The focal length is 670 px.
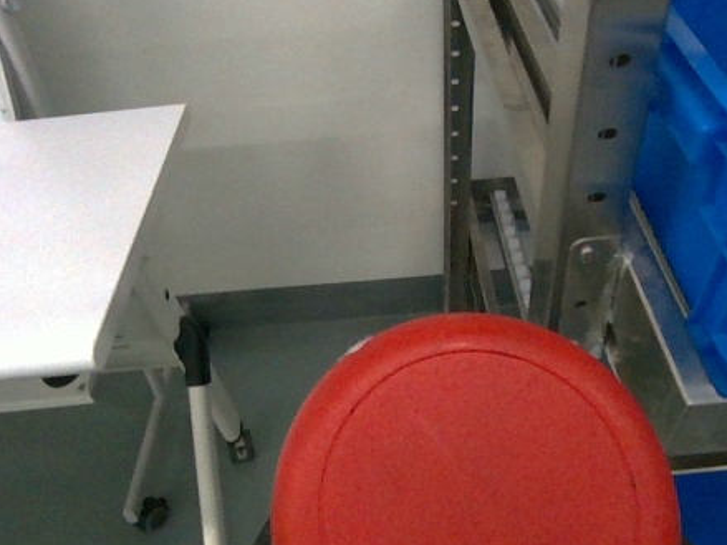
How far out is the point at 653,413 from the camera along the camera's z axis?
0.454 meters

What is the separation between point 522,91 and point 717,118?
357mm

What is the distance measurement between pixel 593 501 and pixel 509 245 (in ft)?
4.051

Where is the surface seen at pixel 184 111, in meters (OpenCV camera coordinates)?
(-0.239, -0.215, 0.908)

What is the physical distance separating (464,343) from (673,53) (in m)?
0.440

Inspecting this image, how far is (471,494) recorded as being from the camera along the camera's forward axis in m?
0.065

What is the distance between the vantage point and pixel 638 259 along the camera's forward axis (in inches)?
19.62

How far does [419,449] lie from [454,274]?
124.1 centimetres

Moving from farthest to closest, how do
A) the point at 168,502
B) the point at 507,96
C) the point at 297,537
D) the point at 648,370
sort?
the point at 168,502
the point at 507,96
the point at 648,370
the point at 297,537

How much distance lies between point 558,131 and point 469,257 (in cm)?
81.9

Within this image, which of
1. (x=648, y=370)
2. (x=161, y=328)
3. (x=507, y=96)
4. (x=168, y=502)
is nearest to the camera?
(x=648, y=370)

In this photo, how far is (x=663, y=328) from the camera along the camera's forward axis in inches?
17.80

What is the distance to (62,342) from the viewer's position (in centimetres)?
58.2

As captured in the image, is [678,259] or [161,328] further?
[161,328]

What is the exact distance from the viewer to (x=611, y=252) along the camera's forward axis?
1.650ft

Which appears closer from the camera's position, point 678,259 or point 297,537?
point 297,537

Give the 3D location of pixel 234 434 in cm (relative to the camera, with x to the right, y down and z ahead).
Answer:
(-24.5, 31.2, 127.4)

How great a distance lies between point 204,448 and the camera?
97.5cm

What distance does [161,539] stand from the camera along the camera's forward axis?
1215 millimetres

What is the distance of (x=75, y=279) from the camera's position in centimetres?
65.0

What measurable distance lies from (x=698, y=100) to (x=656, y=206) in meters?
0.131

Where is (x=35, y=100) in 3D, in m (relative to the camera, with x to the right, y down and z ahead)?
(-0.466, -0.245, 0.970)

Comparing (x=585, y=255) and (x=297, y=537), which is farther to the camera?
(x=585, y=255)
